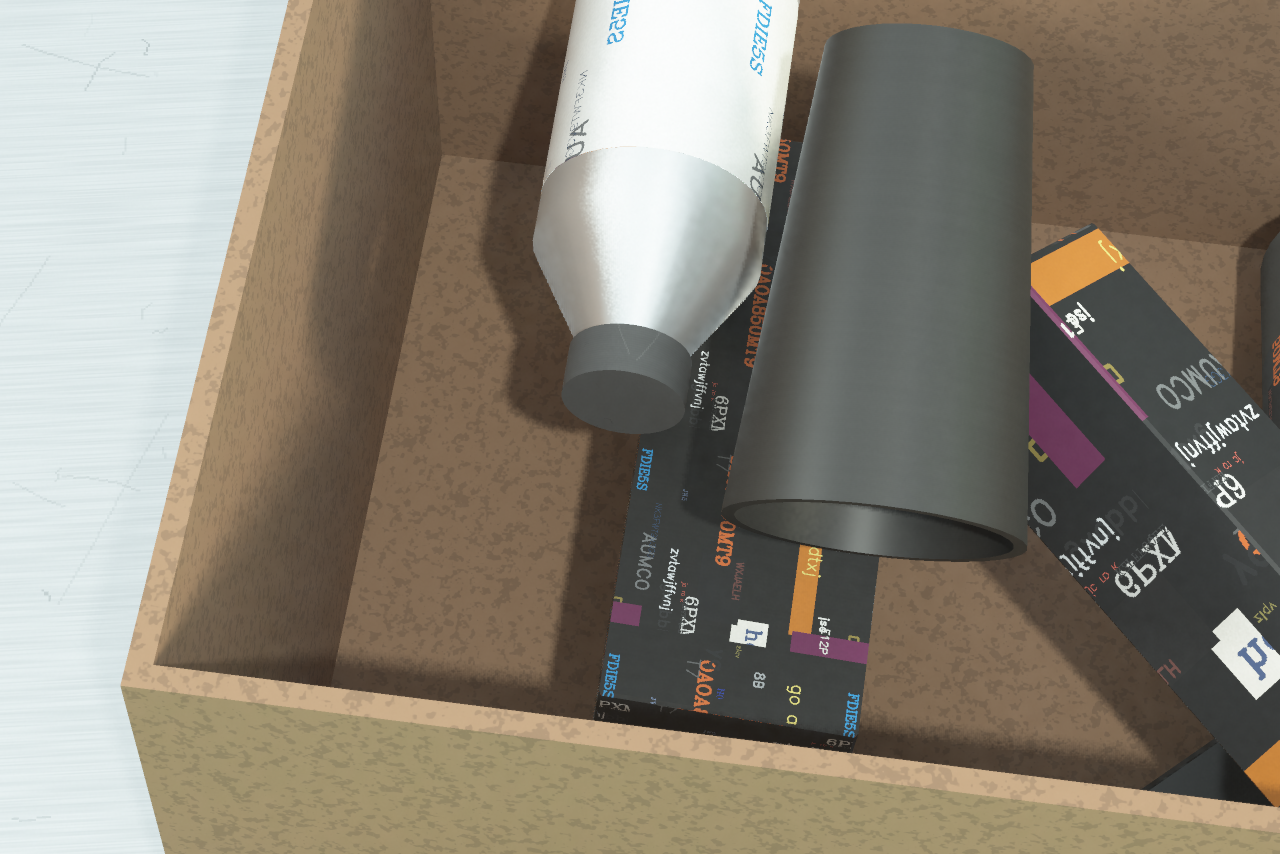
When the spot at (1216, 366) and the spot at (1230, 359) are compared by distance to the camera, the closer is the spot at (1216, 366).
When the spot at (458, 575) and the cup at (899, 309) are compared by distance to the camera, the closer is the cup at (899, 309).
When the spot at (483, 675) and the spot at (202, 518) are compared by distance to the camera, the closer is the spot at (202, 518).
When the spot at (492, 502) and the bottle at (659, 191) are compared by distance to the camera, the closer is the bottle at (659, 191).
The picture puts the spot at (1121, 680) at a depth of 94 cm.
